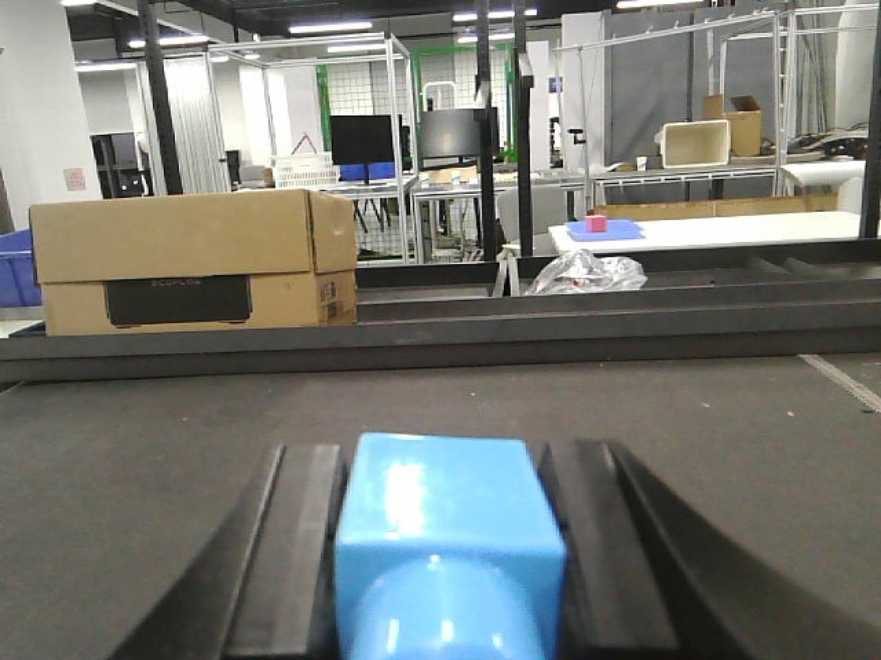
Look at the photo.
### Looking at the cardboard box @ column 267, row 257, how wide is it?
approx. 21.1 cm

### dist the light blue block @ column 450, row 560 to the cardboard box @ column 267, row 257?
approx. 101.9 cm

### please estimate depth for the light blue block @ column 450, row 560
approx. 8.1 cm

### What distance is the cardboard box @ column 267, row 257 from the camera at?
approx. 105.9 cm

